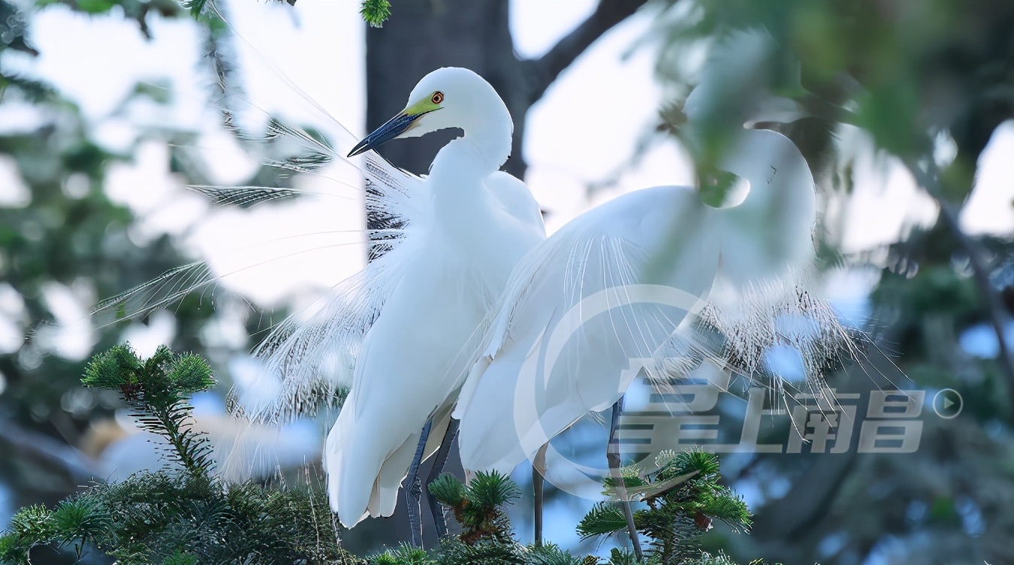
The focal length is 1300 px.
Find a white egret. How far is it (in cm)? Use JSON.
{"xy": [393, 291], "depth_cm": 144.1}
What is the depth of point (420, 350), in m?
1.390
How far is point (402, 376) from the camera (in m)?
1.390
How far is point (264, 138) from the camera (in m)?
1.446
